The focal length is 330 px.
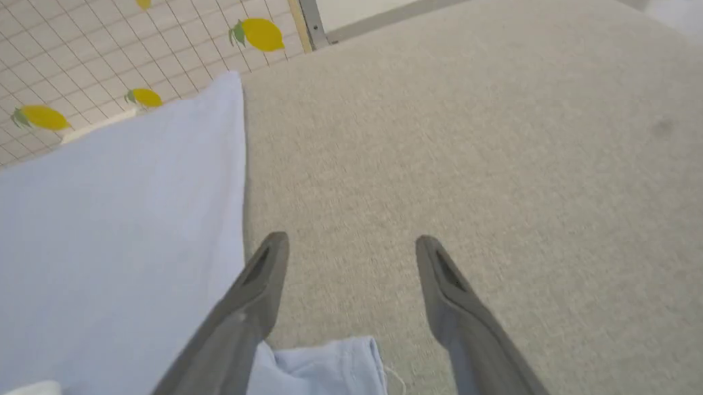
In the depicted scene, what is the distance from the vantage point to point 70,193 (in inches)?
11.61

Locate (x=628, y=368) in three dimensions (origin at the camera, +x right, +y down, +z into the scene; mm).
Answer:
(121, 74, 142)

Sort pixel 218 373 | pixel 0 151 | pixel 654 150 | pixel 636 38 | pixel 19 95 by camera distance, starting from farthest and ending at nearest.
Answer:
pixel 0 151
pixel 19 95
pixel 636 38
pixel 654 150
pixel 218 373

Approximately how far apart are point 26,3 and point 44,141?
1.198 feet

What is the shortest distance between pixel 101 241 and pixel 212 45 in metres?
0.690

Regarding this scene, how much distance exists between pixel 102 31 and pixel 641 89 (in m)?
0.934

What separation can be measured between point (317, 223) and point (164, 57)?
792mm

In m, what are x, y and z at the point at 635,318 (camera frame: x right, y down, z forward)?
(0.132, 0.056, 0.153)

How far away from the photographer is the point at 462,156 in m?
0.228

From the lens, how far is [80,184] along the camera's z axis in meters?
0.300

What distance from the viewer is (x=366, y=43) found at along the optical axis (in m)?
0.362

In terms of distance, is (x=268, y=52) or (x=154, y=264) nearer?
(x=154, y=264)

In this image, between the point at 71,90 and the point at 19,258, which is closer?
the point at 19,258

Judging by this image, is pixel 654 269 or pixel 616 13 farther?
pixel 616 13

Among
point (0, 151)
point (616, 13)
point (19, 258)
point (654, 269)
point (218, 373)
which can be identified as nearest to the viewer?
point (218, 373)

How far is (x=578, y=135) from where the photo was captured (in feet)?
0.746

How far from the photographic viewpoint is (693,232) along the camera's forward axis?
174mm

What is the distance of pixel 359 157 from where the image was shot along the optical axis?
24.4cm

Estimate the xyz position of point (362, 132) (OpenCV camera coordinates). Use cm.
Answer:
(0.9, -5.0, 26.2)

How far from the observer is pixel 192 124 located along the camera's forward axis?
0.326 meters

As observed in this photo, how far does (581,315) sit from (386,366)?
0.096 meters

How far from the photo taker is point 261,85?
0.352m

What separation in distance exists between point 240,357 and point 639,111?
291 millimetres
